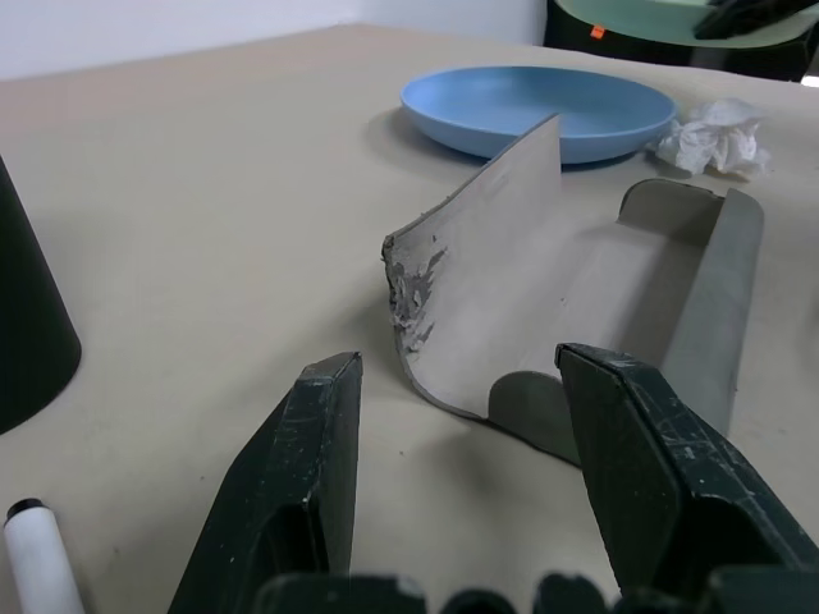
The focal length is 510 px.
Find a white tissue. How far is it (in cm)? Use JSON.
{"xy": [718, 134], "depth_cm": 29.1}
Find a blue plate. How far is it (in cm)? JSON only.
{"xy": [474, 109], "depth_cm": 38.7}
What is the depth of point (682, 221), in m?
0.224
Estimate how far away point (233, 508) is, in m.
0.062
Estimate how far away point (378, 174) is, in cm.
29.8
